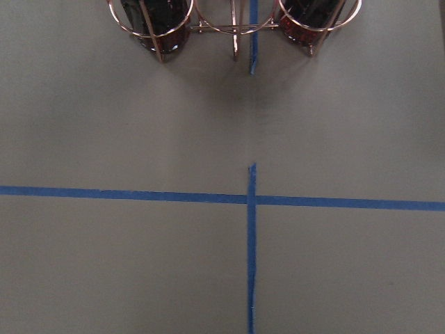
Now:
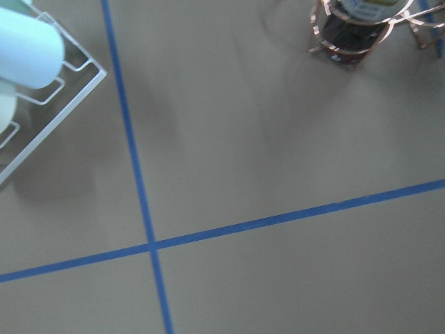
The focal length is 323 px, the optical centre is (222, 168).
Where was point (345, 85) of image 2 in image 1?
[151, 75]
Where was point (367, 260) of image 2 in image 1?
[107, 257]
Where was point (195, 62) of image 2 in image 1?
[15, 9]
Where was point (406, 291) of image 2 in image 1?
[134, 301]
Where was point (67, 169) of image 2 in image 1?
out of view
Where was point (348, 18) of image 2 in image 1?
out of view
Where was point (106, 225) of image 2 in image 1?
out of view
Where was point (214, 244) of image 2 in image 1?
out of view
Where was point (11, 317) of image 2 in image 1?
out of view
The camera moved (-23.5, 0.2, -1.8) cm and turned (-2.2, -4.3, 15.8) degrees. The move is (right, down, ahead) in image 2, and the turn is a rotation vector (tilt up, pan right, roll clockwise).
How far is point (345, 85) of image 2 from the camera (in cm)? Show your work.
Match in image 1: (151, 75)
Lens distortion: small
With the camera's turn undone = (151, 75) rotated by (2.2, 4.3, -15.8) degrees = (151, 83)
Disparity in x = 151 - 345 = -194 px
Pixels from centre = 151 - 222 = -71 px
Depth = (focal length · move right - pixels from centre · move ahead) / disparity = (323 · (-23.5) - (-71) · (-1.8)) / (-194) = (-7590.5 - 127.8) / (-194) = -7718.3 / (-194) = 39.8 cm
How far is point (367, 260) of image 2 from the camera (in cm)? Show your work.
Match in image 1: (107, 257)
Lens distortion: small
With the camera's turn undone = (107, 257) rotated by (2.2, 4.3, -15.8) degrees = (160, 266)
Disparity in x = 160 - 367 = -207 px
Pixels from centre = 160 - 222 = -62 px
Depth = (focal length · move right - pixels from centre · move ahead) / disparity = (323 · (-23.5) - (-62) · (-1.8)) / (-207) = (-7590.5 - 111.6) / (-207) = -7702.1 / (-207) = 37.2 cm
